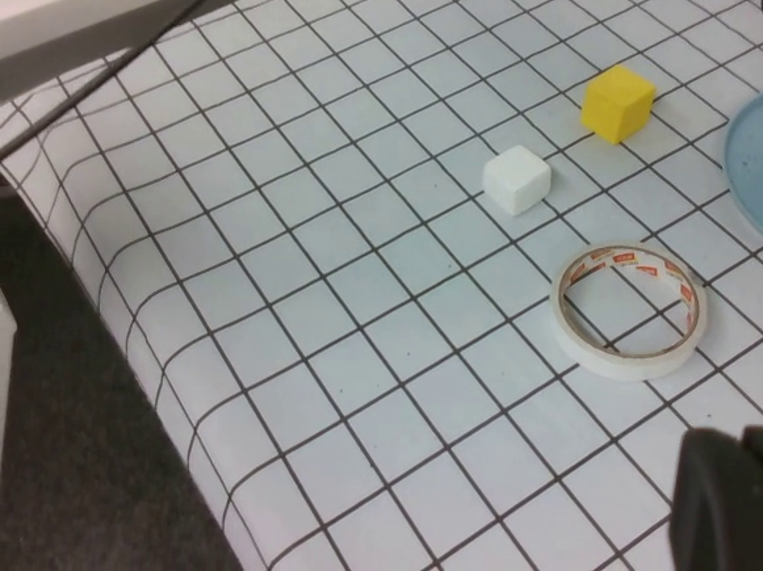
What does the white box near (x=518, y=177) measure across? A grasp on the white box near (x=518, y=177) requires a jaw opening of about 4.1 cm.
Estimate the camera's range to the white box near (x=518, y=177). The white box near (x=518, y=177) lies at roughly 52.6 cm from the camera.
